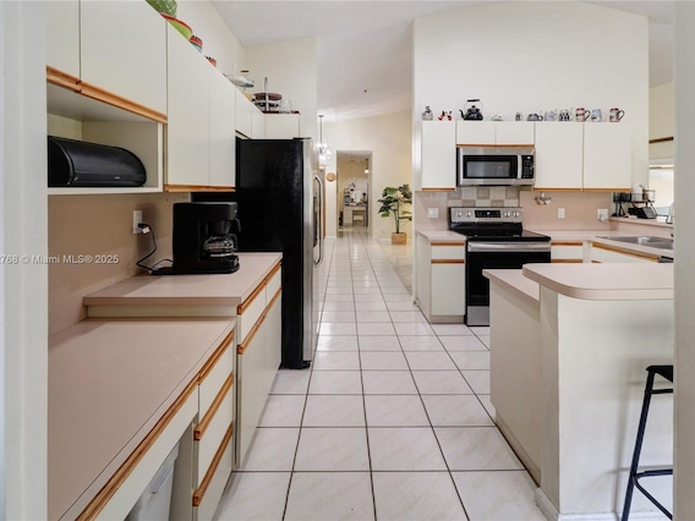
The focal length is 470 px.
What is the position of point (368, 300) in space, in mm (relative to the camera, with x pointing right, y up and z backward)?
(265, -489, -5720)

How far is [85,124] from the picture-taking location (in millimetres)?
1802

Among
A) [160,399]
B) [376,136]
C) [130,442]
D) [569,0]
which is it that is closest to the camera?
[130,442]

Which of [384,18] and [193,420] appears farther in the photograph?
[384,18]

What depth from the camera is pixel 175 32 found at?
1940 mm

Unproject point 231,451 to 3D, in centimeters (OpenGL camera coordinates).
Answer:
(-48, -79, -193)

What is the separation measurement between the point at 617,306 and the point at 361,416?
150 centimetres

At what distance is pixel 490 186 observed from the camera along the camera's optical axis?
16.4 ft

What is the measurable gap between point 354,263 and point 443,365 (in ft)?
17.5

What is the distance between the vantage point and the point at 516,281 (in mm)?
2286

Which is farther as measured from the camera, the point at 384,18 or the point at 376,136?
the point at 376,136

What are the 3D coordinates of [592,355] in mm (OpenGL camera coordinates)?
(917, -354, -1727)

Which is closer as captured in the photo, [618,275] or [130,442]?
[130,442]

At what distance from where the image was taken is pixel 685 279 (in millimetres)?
605

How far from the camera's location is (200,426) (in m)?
1.43

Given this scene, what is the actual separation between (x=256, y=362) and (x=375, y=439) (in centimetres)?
73

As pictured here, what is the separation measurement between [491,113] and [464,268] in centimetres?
182

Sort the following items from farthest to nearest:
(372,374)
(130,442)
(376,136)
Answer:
(376,136) → (372,374) → (130,442)

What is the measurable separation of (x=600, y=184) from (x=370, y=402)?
3.57 metres

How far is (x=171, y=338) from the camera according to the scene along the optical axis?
159 centimetres

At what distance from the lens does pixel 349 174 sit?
59.7 ft

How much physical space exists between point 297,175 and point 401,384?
160cm

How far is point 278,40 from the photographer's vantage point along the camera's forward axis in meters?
5.20
